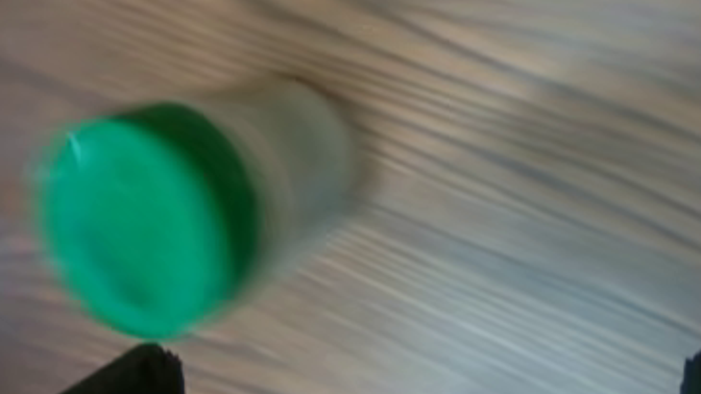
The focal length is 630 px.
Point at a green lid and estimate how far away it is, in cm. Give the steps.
Pixel: (148, 193)
Opposite edges: (101, 120), (200, 317)
Size in pixels = sqrt((200 - 101)^2 + (317 - 120)^2) = 220 px
True size: about 5.6 cm
Depth = focal length * true size / size in pixels = 630 * 5.6 / 220 = 16.0 cm
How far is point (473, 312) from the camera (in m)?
0.233
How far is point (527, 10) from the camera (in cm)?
20.0
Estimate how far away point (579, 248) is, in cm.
21.2
